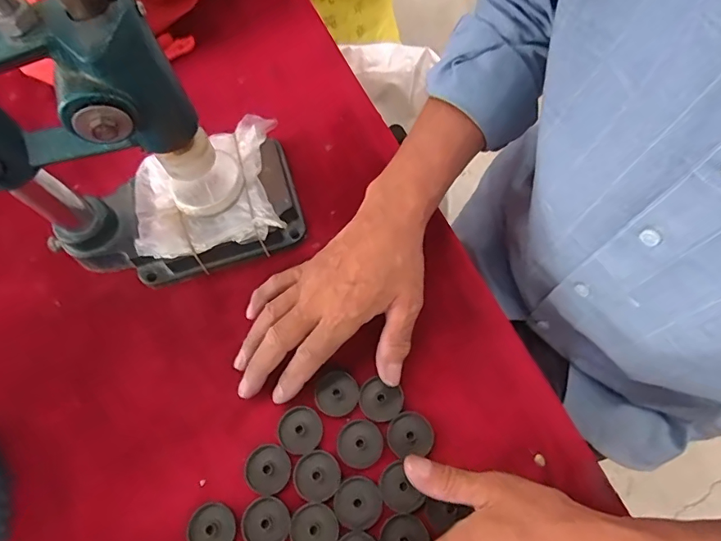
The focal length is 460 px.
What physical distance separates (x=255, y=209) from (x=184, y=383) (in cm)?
15.0

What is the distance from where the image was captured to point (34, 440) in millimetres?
344

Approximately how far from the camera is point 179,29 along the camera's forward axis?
19.81 inches

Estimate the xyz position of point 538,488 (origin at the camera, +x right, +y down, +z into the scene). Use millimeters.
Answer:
(114, 139, 296)

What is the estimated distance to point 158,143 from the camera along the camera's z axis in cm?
30.0

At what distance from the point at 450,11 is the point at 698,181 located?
1480 mm

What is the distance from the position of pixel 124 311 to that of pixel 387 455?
24.6 centimetres

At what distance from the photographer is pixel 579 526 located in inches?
10.79

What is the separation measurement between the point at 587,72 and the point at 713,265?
13.1 cm

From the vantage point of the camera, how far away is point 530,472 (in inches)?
13.00

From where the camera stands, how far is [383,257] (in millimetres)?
338

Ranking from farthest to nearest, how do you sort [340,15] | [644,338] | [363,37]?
[363,37], [340,15], [644,338]

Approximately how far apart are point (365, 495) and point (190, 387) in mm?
156

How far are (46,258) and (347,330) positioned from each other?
287 millimetres

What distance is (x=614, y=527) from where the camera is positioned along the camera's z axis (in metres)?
0.27

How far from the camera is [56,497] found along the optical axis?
33.1 centimetres

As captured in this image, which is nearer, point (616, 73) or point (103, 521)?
point (616, 73)

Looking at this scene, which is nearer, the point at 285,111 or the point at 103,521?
the point at 103,521

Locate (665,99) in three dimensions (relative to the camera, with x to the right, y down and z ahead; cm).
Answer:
(15.2, -8.5, 23.1)

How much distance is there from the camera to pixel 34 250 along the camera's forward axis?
16.39 inches

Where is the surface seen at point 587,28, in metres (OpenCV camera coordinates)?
(0.129, -0.137, 0.263)

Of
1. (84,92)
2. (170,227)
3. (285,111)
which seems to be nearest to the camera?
(84,92)

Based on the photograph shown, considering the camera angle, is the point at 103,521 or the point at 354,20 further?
the point at 354,20
